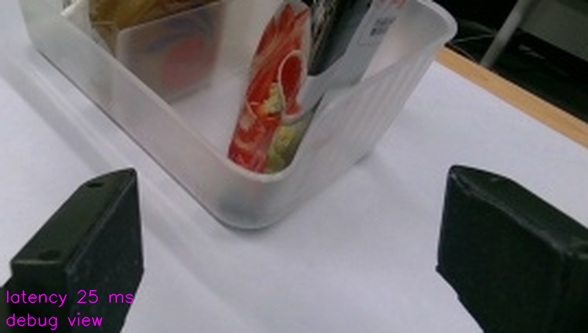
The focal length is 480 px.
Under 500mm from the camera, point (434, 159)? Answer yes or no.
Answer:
Yes.
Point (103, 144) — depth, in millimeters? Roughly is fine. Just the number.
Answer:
258
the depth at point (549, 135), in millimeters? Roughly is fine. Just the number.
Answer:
372
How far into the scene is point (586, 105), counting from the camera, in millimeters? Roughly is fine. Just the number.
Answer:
1818
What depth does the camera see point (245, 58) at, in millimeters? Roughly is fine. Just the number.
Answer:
323
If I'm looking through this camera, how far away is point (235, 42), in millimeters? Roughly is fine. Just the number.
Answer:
302
